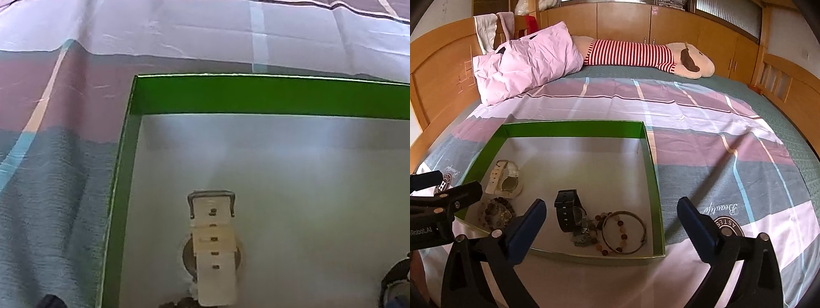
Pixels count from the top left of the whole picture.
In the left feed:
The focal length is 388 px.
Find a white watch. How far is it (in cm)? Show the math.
Position in the image: (215, 258)
Opposite edges: (192, 251), (238, 247)
Span in the image = √((238 − 192)² + (251 − 247)²) = 46 px
Actual span ≈ 2.2 cm
Depth = focal length × actual span ÷ span in the image = 388 × 2.2 ÷ 46 = 18.6 cm
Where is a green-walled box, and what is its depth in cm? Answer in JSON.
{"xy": [306, 94], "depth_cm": 25.6}
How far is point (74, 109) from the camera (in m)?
0.317
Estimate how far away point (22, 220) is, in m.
0.251
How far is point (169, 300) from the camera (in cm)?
22.6
